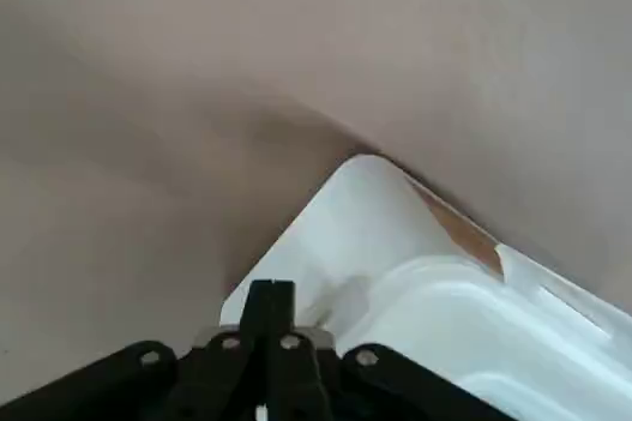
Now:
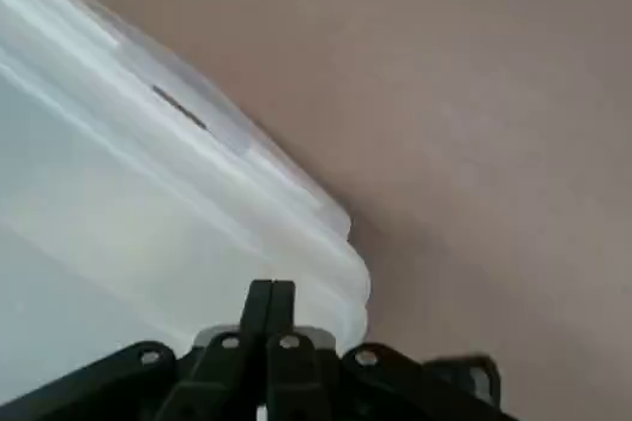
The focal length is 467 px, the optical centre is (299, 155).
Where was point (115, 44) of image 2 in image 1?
[606, 338]
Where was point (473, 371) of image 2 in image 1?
out of view
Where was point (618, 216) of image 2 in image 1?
out of view
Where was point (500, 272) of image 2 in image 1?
out of view
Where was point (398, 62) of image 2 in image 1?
out of view
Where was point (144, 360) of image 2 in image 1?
on the gripper
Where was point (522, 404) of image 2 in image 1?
out of view
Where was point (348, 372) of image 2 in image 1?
on the gripper
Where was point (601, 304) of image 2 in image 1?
out of view
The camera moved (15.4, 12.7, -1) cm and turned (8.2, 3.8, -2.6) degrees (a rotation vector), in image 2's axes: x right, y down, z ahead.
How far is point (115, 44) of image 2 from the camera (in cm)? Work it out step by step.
Same point in image 1: (606, 338)
Lens distortion: small
Corrected for the turn = (606, 338) rotated by (-8.2, -3.8, 2.6) degrees = (573, 425)
Disparity in x = 573 - 115 = 458 px
Pixels from centre = 573 - 299 = 274 px
Depth = (focal length · move right - pixels from centre · move ahead) / disparity = (467 · 15.4 - 274 · (-1)) / 458 = (7191.8 - (-274)) / 458 = 7465.8 / 458 = 16.3 cm
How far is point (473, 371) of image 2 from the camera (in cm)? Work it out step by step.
Same point in image 1: out of view, so can't triangulate
Depth ≈ 21.9 cm
